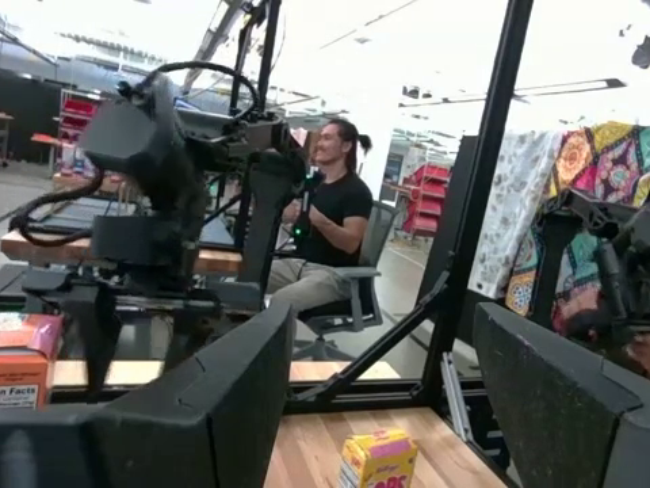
Query: Trimming one side off the image so that the orange box at (8, 361) is cut out, which side goes, the right or left?
a) right
b) left
Result: b) left
Query: Which side of centre, left or right, is the only one the orange box at (8, 361) is absent from?
a) right
b) left
Result: a) right
